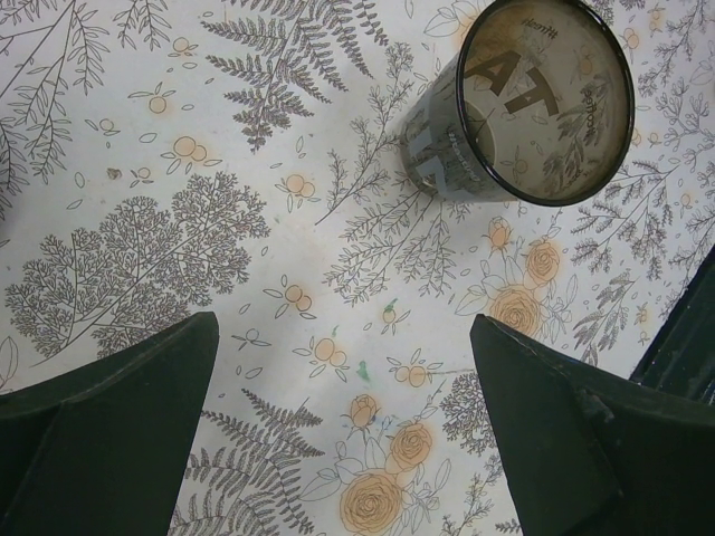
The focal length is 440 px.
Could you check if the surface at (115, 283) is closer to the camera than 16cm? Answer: no
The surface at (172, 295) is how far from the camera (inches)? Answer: 8.9
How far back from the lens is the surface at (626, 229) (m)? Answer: 0.312
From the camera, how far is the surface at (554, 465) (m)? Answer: 0.091
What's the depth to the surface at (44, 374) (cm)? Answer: 21.0
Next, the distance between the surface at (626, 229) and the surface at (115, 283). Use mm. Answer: 332
